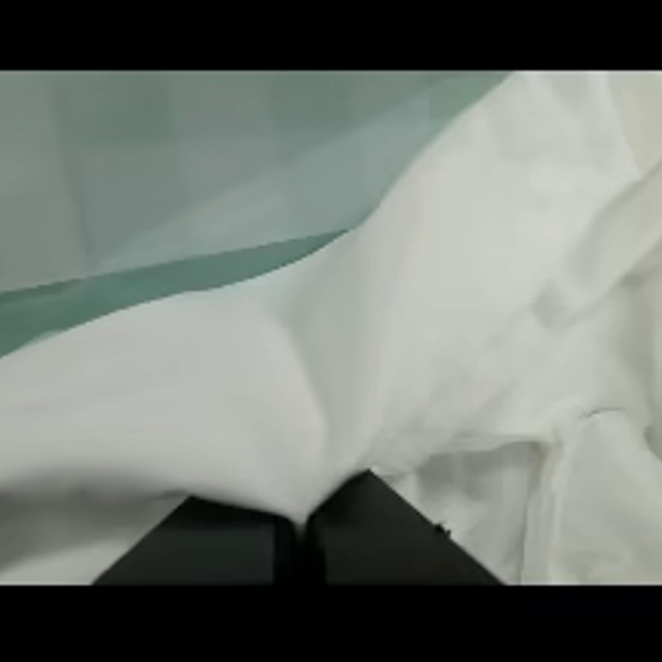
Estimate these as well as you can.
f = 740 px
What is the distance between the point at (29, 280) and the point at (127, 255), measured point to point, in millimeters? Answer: It comes to 32 mm.
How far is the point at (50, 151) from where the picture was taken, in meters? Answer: Its depth is about 0.219 m.
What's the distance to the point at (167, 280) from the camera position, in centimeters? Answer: Its depth is about 24.2 cm.
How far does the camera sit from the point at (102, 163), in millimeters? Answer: Approximately 228 mm.
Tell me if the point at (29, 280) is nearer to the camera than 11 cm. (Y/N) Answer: N
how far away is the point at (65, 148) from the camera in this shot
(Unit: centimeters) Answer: 22.1 cm or so.
